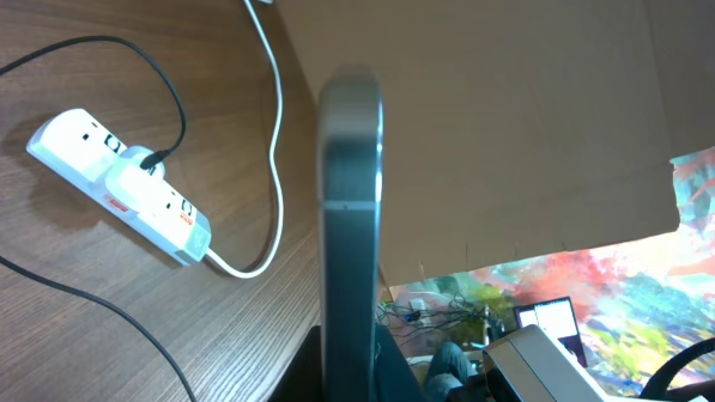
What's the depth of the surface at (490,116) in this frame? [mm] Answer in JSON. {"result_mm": 811}
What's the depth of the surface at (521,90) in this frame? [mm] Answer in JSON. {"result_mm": 779}
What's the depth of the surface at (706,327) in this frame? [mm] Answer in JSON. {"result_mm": 2141}
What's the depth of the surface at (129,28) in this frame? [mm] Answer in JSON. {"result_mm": 484}
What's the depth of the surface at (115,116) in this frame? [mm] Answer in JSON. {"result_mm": 435}
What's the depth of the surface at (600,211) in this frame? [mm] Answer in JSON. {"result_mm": 821}
